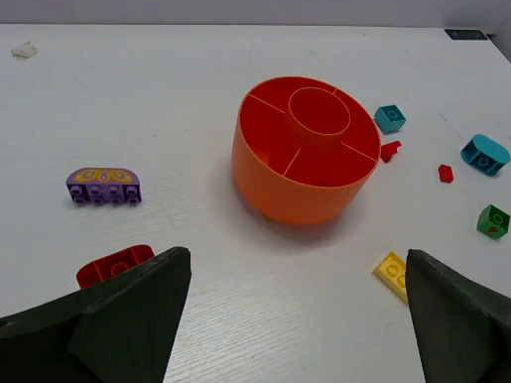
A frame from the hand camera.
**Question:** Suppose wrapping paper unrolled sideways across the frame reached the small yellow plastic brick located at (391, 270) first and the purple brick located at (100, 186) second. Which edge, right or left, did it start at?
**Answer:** Right

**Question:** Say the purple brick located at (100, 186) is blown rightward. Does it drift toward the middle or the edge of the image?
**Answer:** The middle

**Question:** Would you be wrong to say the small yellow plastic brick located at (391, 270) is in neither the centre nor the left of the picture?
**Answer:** No

